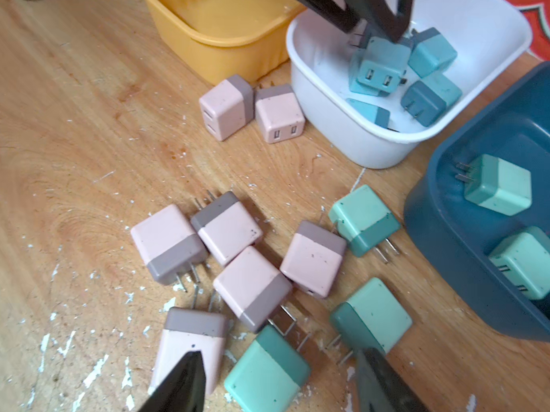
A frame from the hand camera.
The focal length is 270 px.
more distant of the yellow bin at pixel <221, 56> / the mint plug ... yellow bin
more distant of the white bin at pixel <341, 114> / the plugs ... white bin
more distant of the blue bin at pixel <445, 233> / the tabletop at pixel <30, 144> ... tabletop
